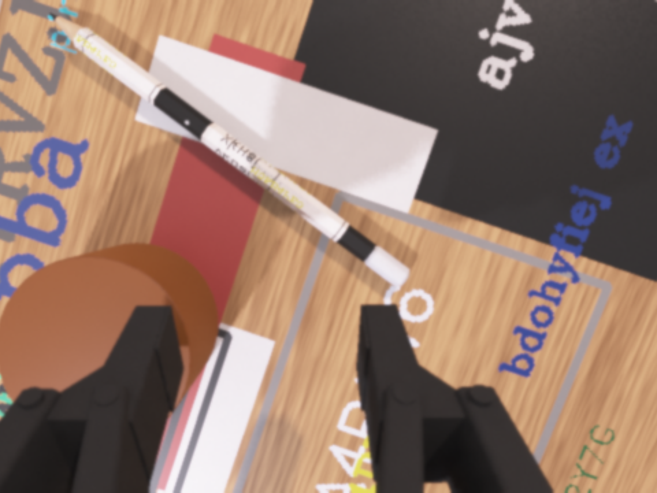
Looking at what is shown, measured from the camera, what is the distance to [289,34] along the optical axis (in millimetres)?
172

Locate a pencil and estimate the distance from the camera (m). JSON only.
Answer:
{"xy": [234, 152], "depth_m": 0.169}

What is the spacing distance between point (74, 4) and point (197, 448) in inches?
6.36

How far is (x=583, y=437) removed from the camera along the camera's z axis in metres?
0.187

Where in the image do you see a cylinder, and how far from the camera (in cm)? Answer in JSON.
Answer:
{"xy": [92, 312], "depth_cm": 14.2}

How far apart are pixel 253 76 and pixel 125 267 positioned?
3.07 inches

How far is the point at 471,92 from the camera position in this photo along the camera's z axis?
0.572 ft

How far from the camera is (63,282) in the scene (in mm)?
141

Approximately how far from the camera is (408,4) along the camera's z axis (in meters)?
0.171

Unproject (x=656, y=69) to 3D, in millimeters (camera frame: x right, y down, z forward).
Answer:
(107, -58, 174)

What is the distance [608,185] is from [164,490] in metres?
0.191

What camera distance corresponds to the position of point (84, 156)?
17.5 cm

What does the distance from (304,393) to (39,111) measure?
13.6cm

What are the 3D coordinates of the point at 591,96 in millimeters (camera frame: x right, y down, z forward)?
(87, -50, 175)

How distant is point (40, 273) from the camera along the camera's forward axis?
0.141 meters

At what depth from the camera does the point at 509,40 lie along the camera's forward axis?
0.567 feet
